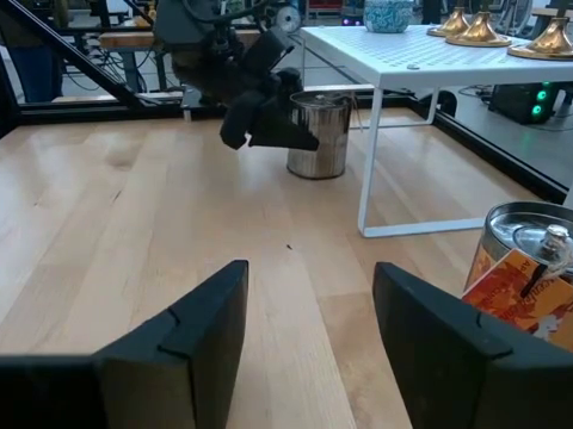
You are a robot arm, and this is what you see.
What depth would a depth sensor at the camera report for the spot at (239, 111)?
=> 41.3 centimetres
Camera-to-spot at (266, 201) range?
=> 43.0 centimetres
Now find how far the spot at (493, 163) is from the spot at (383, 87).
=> 29.8 centimetres
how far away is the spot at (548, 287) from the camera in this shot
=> 19.6 centimetres
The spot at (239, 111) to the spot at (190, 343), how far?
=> 37.7 centimetres
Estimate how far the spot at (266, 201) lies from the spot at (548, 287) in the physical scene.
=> 28.4 centimetres
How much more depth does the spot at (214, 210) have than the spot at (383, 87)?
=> 11.9 centimetres
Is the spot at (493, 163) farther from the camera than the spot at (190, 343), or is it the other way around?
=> the spot at (493, 163)
